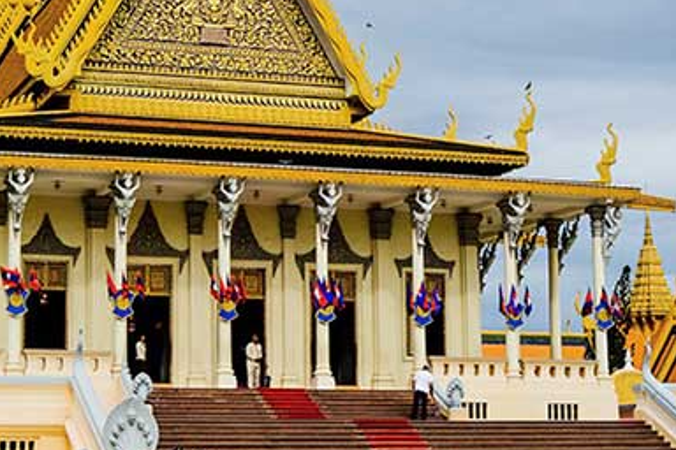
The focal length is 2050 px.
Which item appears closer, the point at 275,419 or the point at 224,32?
the point at 275,419

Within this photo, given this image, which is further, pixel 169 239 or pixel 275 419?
pixel 169 239

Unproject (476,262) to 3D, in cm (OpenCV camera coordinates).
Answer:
(278, 76, 4134)

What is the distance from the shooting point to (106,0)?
39140 millimetres

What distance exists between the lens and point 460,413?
3550 cm

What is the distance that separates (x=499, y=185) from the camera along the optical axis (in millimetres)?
37492

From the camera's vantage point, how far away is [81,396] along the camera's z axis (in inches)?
1179

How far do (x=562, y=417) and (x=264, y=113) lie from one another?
8504mm

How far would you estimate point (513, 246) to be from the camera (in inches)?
1520

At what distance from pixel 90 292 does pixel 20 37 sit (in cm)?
502

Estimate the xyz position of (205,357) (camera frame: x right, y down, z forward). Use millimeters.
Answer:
(-2481, 2479, 38403)

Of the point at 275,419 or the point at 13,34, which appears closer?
the point at 275,419

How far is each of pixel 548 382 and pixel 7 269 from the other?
985 centimetres

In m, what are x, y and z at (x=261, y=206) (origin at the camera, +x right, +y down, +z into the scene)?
(-1.46, -0.35, 39.09)

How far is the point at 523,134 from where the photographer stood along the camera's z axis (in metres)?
39.9

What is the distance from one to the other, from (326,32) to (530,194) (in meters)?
5.93

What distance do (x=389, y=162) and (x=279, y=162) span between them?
2.23 meters

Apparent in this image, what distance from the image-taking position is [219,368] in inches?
1425

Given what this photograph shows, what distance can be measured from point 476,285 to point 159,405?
10592mm

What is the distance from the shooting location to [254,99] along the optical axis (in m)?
40.2

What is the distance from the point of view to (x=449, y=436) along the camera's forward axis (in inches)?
1274
